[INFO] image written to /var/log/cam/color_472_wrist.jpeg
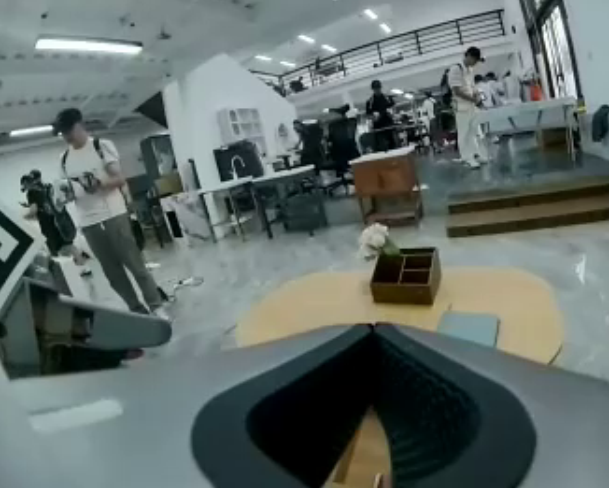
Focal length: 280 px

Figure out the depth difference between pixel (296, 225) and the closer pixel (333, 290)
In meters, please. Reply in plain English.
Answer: The gap is 2.75 m.
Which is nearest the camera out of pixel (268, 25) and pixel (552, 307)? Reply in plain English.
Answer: Pixel (552, 307), by the look of it.
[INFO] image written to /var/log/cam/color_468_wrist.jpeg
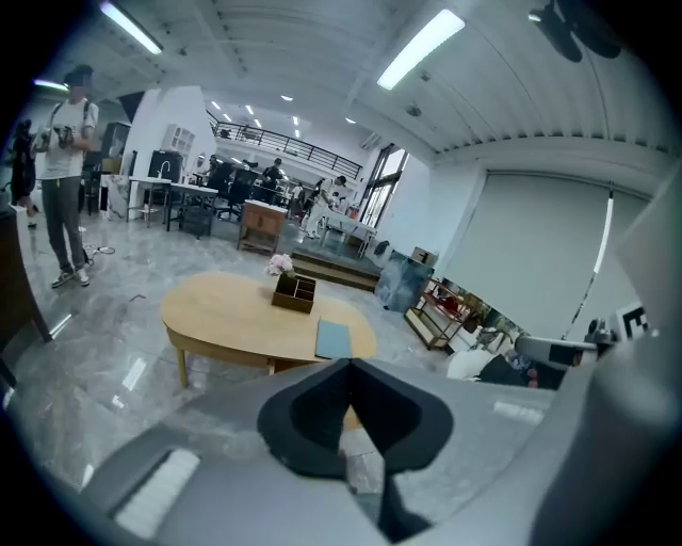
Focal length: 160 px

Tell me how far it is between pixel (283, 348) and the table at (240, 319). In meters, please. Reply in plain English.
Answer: Estimated: 0.22 m.
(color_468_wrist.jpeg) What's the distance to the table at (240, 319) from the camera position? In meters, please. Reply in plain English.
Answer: Its depth is about 0.56 m.
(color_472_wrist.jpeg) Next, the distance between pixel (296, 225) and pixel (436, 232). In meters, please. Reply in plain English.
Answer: approx 1.95 m
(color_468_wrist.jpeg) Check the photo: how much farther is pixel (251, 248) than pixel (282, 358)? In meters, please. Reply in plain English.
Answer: Pixel (251, 248) is farther by 1.96 m.
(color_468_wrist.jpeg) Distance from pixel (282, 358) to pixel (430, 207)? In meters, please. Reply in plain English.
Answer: Approximately 2.98 m.
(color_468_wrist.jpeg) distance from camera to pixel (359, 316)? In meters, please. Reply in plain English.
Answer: Estimated at 0.92 m.
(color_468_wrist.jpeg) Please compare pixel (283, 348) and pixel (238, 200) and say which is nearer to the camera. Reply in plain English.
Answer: That would be pixel (283, 348).
